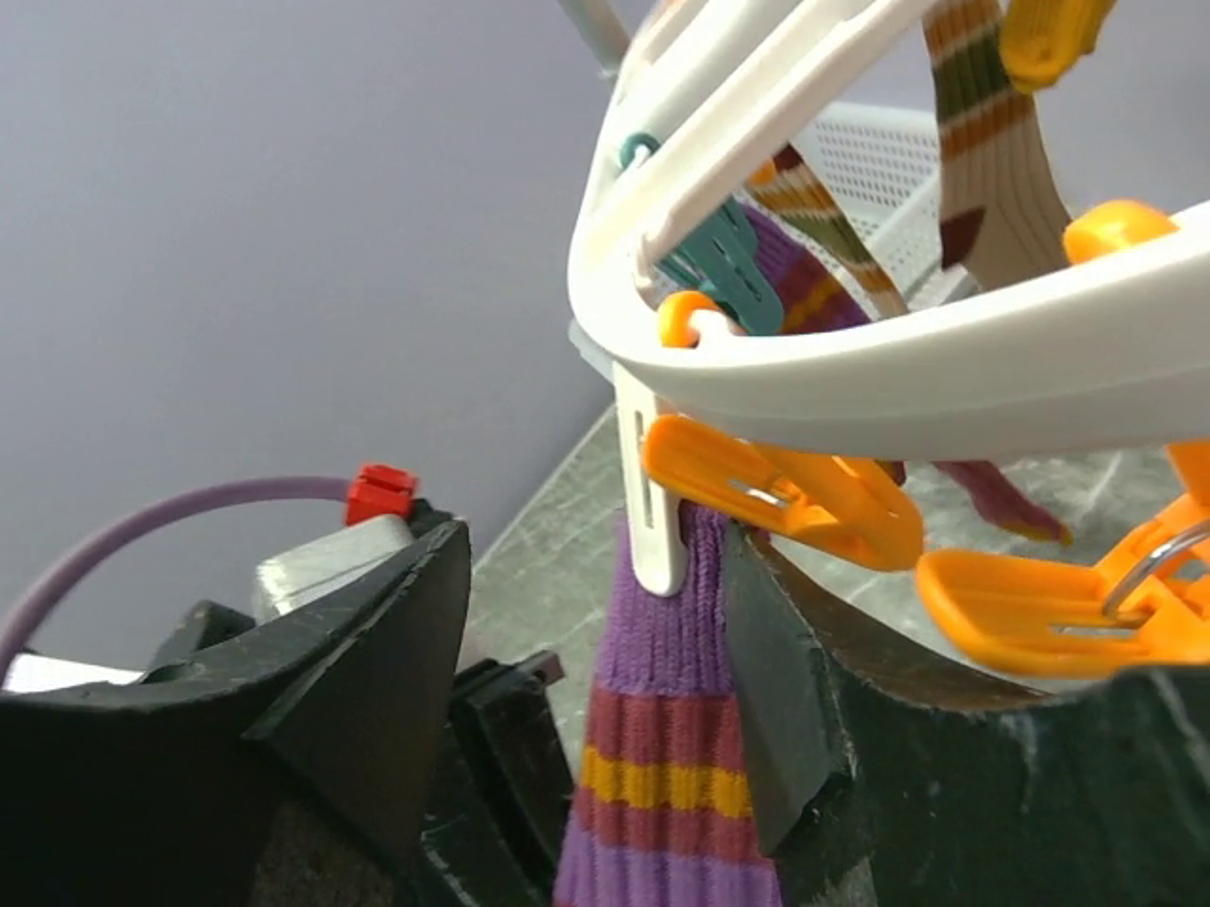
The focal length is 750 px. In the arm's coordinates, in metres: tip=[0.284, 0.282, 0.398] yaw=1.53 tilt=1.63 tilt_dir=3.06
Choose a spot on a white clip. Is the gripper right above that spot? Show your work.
White clip: pixel (662, 511)
Where the gripper would land: (642, 583)
Offset right in the image ≈ 0.014 m
Offset up in the image ≈ 0.006 m
Image right, in the arm's axes = (cos(yaw), sin(yaw)) = (cos(1.53), sin(1.53)) = (0.041, 0.999)
Image up, in the arm's axes = (-sin(yaw), cos(yaw)) = (-0.999, 0.041)
Move = offset right × image right + offset up × image up = 0.014 × (0.041, 0.999) + 0.006 × (-0.999, 0.041) = (-0.005, 0.014) m
Target = tip + move = (0.284, 0.282) + (-0.005, 0.014) = (0.279, 0.296) m
Distance to move = √((-0.005)² + 0.014²) = 0.015 m
Lined up (within 0.02 m)? 0.015 < 0.02, so yes
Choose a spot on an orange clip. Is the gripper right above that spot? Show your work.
Orange clip: pixel (776, 492)
Where the gripper would land: (642, 583)
Offset right in the image ≈ 0.036 m
Offset up in the image ≈ 0.003 m
Image right, in the arm's axes = (cos(yaw), sin(yaw)) = (cos(1.53), sin(1.53)) = (0.041, 0.999)
Image up, in the arm's axes = (-sin(yaw), cos(yaw)) = (-0.999, 0.041)
Move = offset right × image right + offset up × image up = 0.036 × (0.041, 0.999) + 0.003 × (-0.999, 0.041) = (-0.002, 0.036) m
Target = tip + move = (0.284, 0.282) + (-0.002, 0.036) = (0.282, 0.318) m
Distance to move = √((-0.002)² + 0.036²) = 0.036 m
Lined up (within 0.02 m)? 0.036 ≥ 0.02, so no
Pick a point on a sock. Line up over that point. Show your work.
Sock: pixel (662, 830)
Where the gripper would land: (642, 583)
Offset right in the image ≈ -0.018 m, ignoring height (the point only appears right of the landing spot because of the viewpoint)
Offset up in the image ≈ -0.038 m
Image right, in the arm's axes = (cos(yaw), sin(yaw)) = (cos(1.53), sin(1.53)) = (0.041, 0.999)
Image up, in the arm's axes = (-sin(yaw), cos(yaw)) = (-0.999, 0.041)
Move = offset right × image right + offset up × image up = -0.018 × (0.041, 0.999) + (-0.038) × (-0.999, 0.041) = (0.037, -0.020) m
Target = tip + move = (0.284, 0.282) + (0.037, -0.020) = (0.321, 0.262) m
Distance to move = √(0.037² + (-0.020)²) = 0.042 m
Lined up to begin with (within 0.02 m)? 0.042 ≥ 0.02, so no
